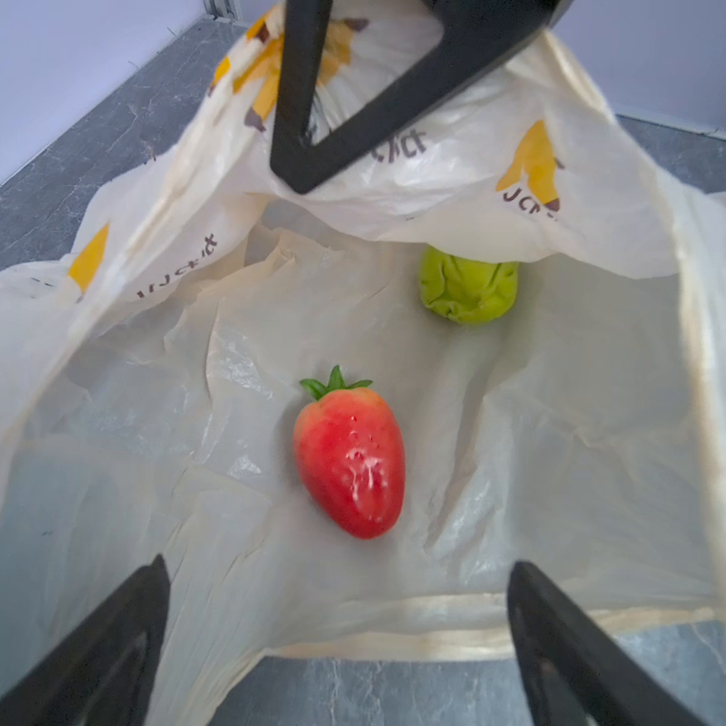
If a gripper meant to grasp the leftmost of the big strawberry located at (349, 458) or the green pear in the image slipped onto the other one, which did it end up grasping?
The green pear

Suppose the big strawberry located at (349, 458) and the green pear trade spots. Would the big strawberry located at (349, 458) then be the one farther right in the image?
Yes

